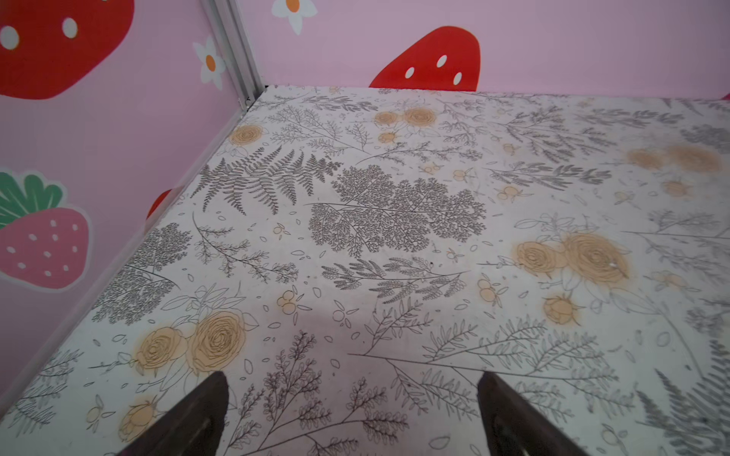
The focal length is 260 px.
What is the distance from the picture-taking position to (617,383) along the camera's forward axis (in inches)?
5.74

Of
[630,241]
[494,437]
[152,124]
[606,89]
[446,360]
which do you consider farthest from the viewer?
[606,89]

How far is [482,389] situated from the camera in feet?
0.296

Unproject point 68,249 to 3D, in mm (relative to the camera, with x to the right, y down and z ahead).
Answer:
(-255, 8, 227)

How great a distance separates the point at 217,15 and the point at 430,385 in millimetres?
474

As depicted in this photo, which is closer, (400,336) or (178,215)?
(400,336)

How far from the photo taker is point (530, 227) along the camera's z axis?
21.1 cm

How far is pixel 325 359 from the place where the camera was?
16.5cm

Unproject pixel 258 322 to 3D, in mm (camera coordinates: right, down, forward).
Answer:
(-69, 56, 183)

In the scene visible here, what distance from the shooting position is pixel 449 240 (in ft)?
0.688

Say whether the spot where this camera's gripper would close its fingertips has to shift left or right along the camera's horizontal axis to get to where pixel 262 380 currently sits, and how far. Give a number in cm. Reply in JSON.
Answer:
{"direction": "left", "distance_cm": 5.7}

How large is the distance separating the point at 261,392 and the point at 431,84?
413 mm

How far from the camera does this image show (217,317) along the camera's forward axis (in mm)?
187

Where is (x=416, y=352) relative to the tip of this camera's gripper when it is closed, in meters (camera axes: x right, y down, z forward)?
(0.040, 0.017, 0.069)

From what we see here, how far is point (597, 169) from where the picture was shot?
9.54 inches

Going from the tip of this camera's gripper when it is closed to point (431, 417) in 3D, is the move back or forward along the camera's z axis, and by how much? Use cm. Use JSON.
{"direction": "forward", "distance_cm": 5.0}

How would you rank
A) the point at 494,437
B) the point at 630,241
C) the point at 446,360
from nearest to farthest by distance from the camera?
the point at 494,437 < the point at 446,360 < the point at 630,241

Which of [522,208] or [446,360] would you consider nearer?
[446,360]

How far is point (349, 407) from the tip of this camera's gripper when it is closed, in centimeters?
6.9

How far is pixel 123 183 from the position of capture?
266 mm

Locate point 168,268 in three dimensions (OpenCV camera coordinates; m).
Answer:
(-0.157, 0.023, 0.215)

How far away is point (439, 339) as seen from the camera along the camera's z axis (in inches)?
6.56

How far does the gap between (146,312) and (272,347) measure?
0.348ft

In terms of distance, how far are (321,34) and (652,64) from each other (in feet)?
1.359

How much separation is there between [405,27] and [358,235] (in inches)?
11.44

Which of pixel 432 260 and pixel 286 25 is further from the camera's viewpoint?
pixel 286 25

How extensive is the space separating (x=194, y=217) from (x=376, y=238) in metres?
0.176
